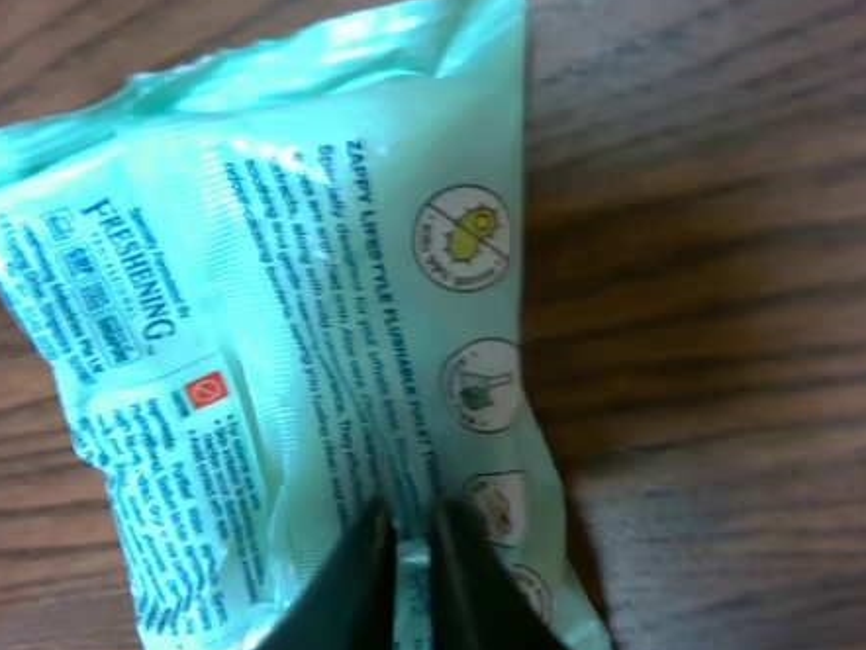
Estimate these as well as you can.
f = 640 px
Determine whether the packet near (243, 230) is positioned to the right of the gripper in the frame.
no
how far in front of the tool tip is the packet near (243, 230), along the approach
approximately 0.9 cm
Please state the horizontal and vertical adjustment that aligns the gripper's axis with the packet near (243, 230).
left 2.2 cm, up 4.5 cm
